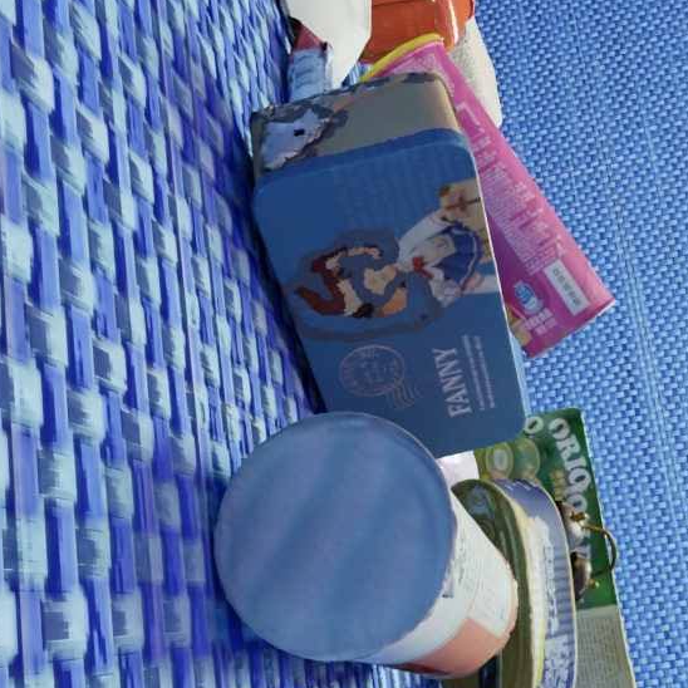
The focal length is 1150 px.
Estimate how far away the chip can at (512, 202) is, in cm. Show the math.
Edges: (390, 52), (576, 331)
True span across the view: about 21.8 cm
Span in pixels = sqrt((576 - 390)^2 + (331 - 52)^2) = 335 px
Distance = focal length * true span / span in pixels = 1150 * 21.8 / 335 = 74.8 cm
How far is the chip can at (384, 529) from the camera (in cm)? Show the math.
Edges: (213, 556), (505, 557)
True span across the view: about 10.8 cm
Span in pixels = sqrt((505 - 213)^2 + (557 - 556)^2) = 292 px
Distance = focal length * true span / span in pixels = 1150 * 10.8 / 292 = 42.5 cm
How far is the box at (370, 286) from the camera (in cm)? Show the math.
Edges: (345, 86), (439, 456)
True span across the view: about 16.2 cm
Span in pixels = sqrt((439 - 345)^2 + (456 - 86)^2) = 382 px
Distance = focal length * true span / span in pixels = 1150 * 16.2 / 382 = 48.8 cm
